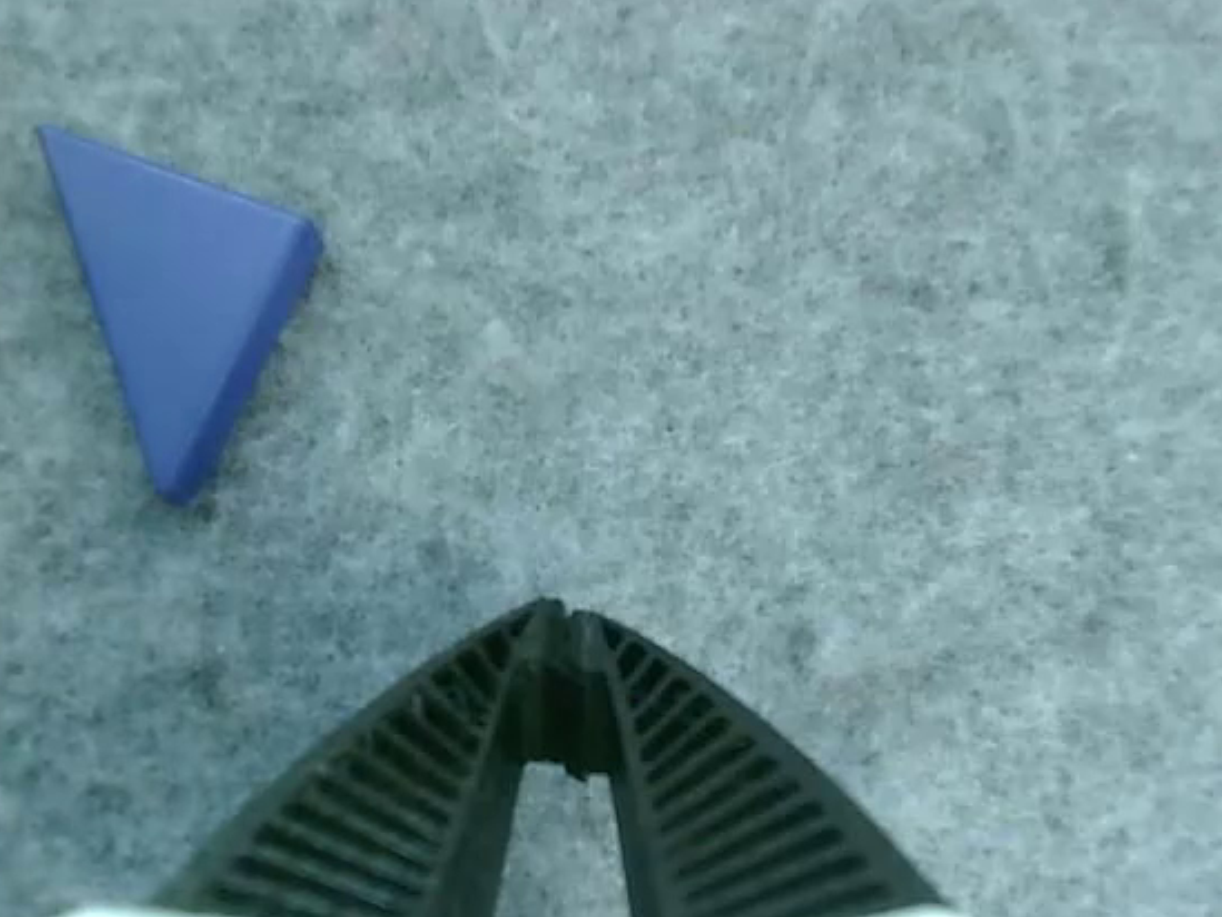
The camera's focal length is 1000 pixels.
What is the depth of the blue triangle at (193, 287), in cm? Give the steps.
Real size ≈ 3.4 cm
Edge pixels: (98, 319), (322, 245)
Size in pixels = √((322 - 98)² + (319 - 245)²) = 236 px
Distance = focal length · real size / size in pixels = 1000 · 3.4 / 236 = 14.4 cm
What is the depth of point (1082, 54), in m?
0.16
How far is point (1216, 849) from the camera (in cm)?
13.5
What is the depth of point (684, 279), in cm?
15.6
